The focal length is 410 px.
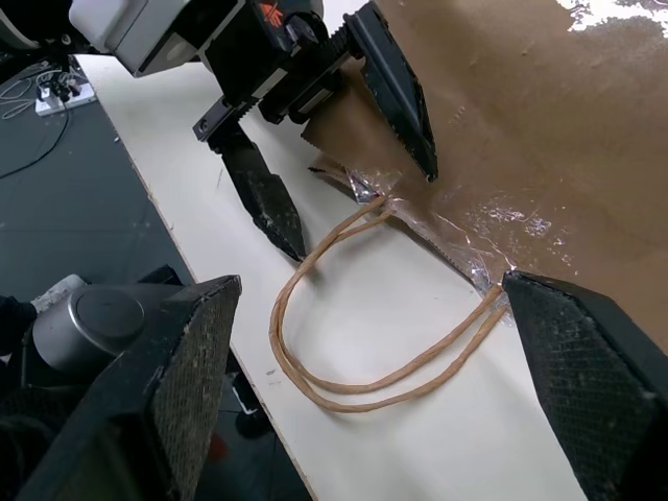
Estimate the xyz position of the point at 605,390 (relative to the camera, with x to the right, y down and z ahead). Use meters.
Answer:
(0.044, 0.022, 0.065)

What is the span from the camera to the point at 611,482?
6.4 cm

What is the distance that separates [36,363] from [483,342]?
0.321 meters

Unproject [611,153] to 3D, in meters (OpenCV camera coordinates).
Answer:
(0.115, -0.040, 0.165)

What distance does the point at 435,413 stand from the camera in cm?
18.1

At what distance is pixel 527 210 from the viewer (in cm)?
18.5

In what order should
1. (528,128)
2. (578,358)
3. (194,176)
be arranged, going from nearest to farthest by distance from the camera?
(578,358), (528,128), (194,176)

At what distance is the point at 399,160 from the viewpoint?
0.693 feet

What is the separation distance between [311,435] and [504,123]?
0.164 m

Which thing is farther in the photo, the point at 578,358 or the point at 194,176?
the point at 194,176

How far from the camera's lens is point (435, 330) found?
0.652 feet

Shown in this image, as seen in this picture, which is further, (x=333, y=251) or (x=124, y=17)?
(x=333, y=251)

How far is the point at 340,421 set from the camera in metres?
0.186

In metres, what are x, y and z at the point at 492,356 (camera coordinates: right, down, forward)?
(0.075, 0.048, 0.189)

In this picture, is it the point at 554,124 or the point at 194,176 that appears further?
the point at 194,176

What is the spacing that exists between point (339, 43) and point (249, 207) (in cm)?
8.7

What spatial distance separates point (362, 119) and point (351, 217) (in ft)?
0.172

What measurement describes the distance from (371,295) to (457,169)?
75mm

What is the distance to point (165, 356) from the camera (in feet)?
0.211

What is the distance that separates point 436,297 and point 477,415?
0.057 metres

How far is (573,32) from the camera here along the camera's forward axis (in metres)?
0.164

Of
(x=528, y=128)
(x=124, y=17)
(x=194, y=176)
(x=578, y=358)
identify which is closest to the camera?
(x=578, y=358)

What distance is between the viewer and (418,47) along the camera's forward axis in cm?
19.4
